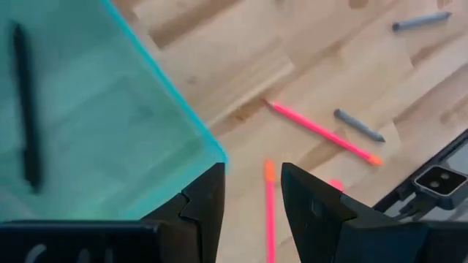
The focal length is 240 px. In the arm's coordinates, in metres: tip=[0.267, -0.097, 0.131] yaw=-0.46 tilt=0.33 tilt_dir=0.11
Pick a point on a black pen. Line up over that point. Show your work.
Black pen: pixel (26, 109)
Spot straight below the gripper: (206, 128)
Offset right in the image: about -0.156 m
Offset up in the image: about 0.025 m
Image right, in the arm's axes = (cos(yaw), sin(yaw)) = (cos(-0.46), sin(-0.46)) = (0.896, -0.444)
Image up, in the arm's axes = (-sin(yaw), cos(yaw)) = (0.444, 0.896)
Move = offset right * image right + offset up * image up = -0.156 * (0.896, -0.444) + 0.025 * (0.444, 0.896) = (-0.129, 0.092) m
Goal = tip + move = (0.267, -0.097) + (-0.129, 0.092) = (0.138, -0.005) m
Distance to move = sqrt((-0.129)^2 + 0.092^2) = 0.158 m
Lined up already (within 0.02 m)? 0.158 >= 0.02, so no
